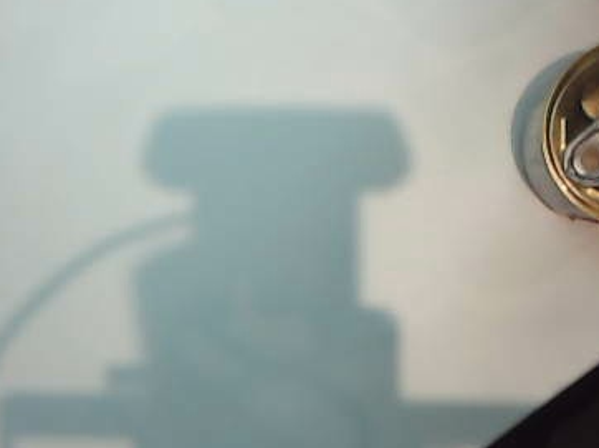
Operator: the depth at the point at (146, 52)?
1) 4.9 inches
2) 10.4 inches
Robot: 2) 10.4 inches
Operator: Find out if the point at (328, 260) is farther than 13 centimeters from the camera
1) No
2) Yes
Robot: 2) Yes
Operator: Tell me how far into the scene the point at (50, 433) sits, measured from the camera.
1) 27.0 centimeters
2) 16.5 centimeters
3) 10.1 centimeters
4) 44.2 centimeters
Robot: 1) 27.0 centimeters
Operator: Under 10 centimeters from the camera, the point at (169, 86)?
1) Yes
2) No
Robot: 2) No
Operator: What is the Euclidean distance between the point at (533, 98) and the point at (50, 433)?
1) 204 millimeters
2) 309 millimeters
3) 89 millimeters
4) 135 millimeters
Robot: 1) 204 millimeters
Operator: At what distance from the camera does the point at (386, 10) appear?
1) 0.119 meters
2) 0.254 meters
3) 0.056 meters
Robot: 2) 0.254 meters
